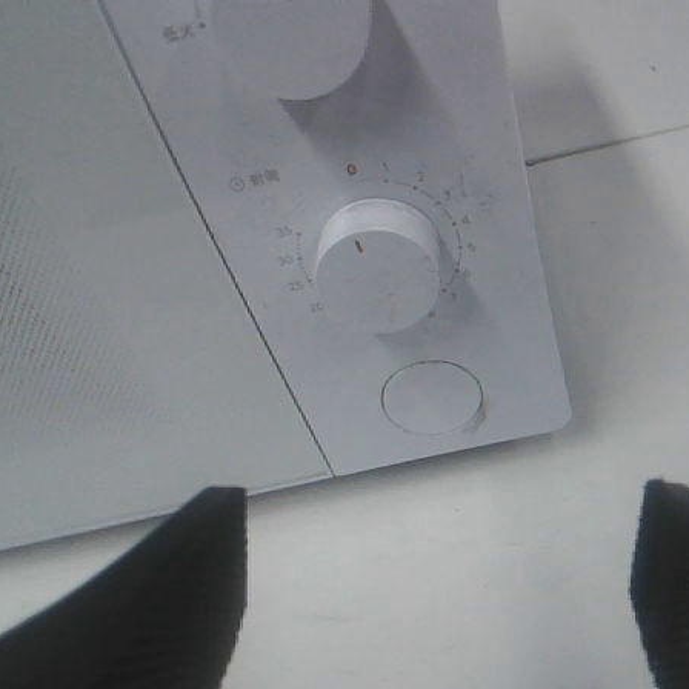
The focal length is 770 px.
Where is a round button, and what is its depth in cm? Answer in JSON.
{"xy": [431, 399], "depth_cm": 27.0}
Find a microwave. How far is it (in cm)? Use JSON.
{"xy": [243, 249], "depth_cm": 23.2}
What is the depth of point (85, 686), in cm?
6.8
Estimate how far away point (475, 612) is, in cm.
25.4
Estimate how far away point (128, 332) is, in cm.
25.1
